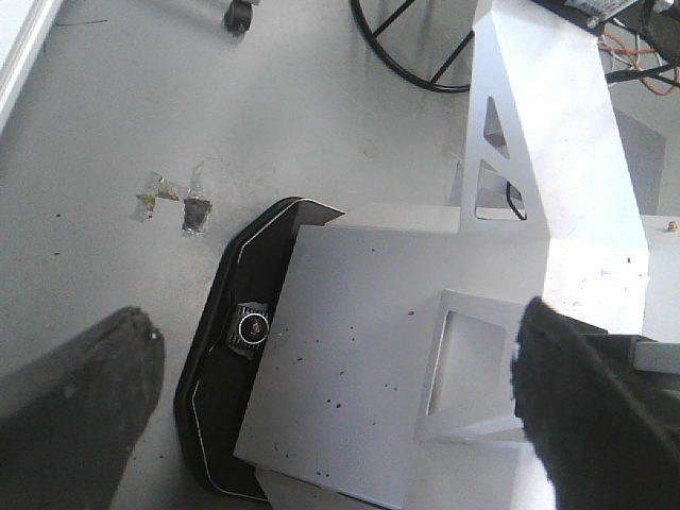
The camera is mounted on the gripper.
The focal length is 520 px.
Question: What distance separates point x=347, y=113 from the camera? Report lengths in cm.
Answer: 111.8 cm.

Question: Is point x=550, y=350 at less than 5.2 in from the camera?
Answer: Yes

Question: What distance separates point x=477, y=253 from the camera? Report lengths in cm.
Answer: I'd say 54.8 cm.

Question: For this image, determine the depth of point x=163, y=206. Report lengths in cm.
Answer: Depth: 95.2 cm.

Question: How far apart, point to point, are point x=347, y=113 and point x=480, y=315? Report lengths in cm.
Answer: Best guess: 76.0 cm.

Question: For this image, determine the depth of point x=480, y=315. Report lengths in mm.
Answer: Depth: 438 mm.

